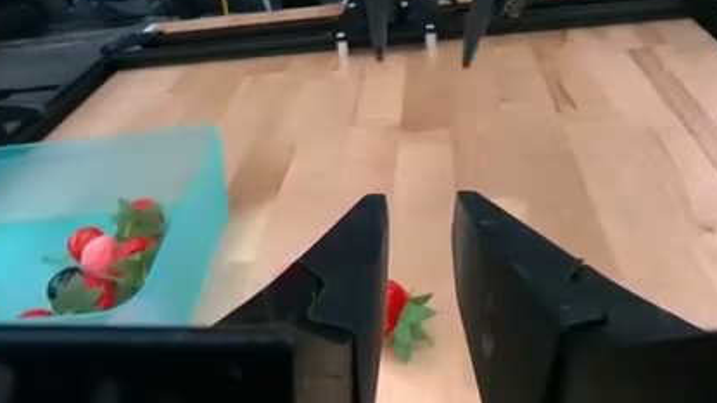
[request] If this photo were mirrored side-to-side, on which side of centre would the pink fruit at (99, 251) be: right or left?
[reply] right
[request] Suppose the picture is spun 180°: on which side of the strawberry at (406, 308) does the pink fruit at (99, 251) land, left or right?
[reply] right
